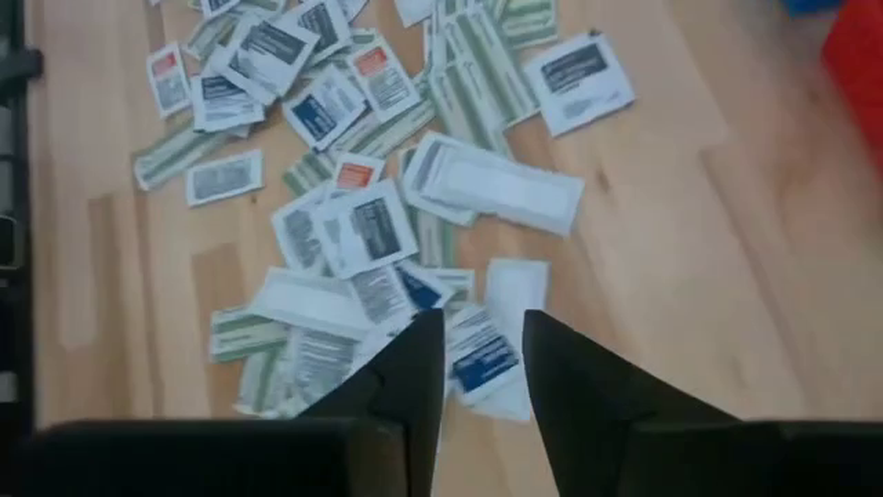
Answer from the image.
how far sideways is the white packet at (360,221) from the tool tip
A rough figure will do.
Something like 62mm to the left.
how far sideways is the red bin at (853,46) from the tool tip
A rough figure will do.
Something like 186mm to the right.
how far sideways is the green-striped packet at (246,333) from the tool tip
A rough figure will do.
Something like 139mm to the left.
What is the depth value of the white packet at (360,221)? A rough figure will do.
About 279mm.
Vertically, in the tool's frame, how far is it from the tool tip's line to the red bin at (853,46)? A rough figure will do.
Jog 72mm up.
